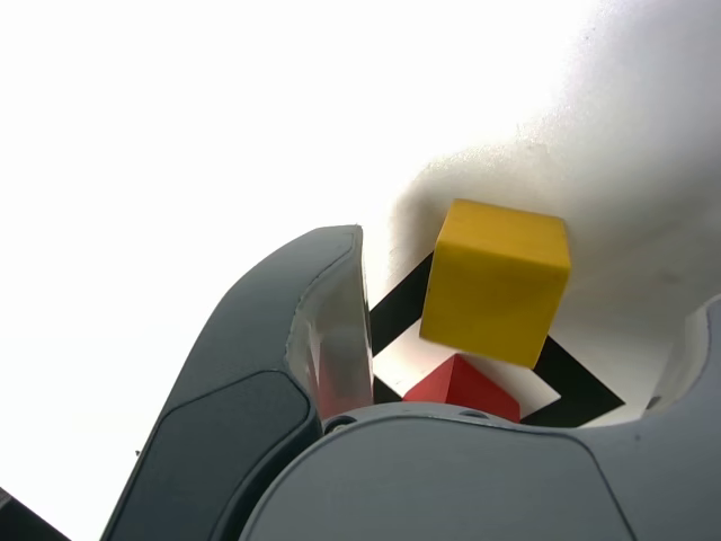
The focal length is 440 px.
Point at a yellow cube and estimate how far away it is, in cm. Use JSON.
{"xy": [501, 262], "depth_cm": 13.3}
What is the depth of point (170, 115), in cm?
19.1
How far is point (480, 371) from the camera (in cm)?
20.3
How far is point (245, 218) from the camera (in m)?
0.205
